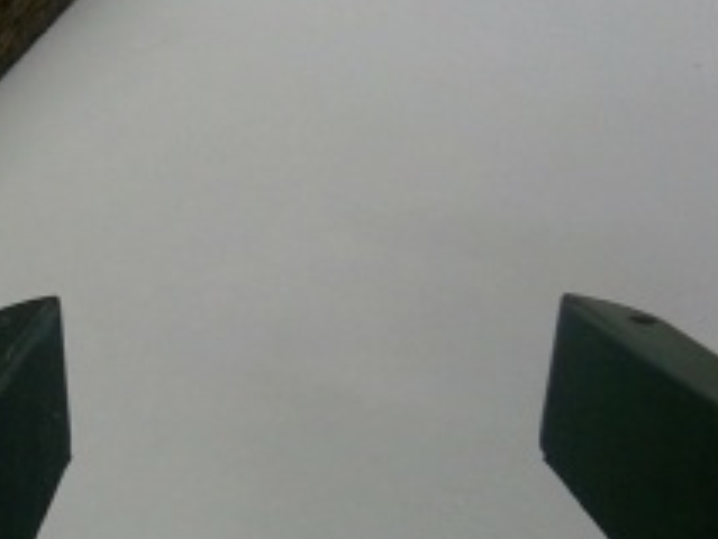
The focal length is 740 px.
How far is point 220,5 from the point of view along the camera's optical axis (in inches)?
14.24

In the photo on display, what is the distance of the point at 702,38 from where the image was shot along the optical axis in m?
0.27

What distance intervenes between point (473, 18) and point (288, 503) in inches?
8.10

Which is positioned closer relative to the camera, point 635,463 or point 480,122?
point 635,463

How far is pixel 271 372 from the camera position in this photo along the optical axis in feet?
0.72

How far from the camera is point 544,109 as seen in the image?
10.41 inches

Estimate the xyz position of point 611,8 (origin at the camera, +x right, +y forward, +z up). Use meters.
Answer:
(0.089, 0.289, 0.094)

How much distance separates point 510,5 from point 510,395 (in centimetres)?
17.2

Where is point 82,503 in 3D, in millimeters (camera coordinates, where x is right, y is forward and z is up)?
(-82, 205, -70)

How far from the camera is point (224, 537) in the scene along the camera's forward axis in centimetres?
19.1

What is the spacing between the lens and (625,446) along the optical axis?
3.61 inches

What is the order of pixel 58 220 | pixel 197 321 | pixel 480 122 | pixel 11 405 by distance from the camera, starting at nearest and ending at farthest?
pixel 11 405 < pixel 197 321 < pixel 480 122 < pixel 58 220

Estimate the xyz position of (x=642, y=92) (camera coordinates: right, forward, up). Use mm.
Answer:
(90, 259, 57)

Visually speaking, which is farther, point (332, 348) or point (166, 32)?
point (166, 32)

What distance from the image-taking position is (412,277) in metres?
0.23

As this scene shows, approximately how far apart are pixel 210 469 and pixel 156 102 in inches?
7.27

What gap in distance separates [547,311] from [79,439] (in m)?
0.15

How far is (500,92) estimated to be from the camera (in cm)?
27.4

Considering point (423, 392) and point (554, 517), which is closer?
point (554, 517)

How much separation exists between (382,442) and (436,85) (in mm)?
145

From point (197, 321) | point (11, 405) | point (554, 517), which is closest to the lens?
point (11, 405)

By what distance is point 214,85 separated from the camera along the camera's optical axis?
1.052 feet

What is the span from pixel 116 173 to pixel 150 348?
9.8cm
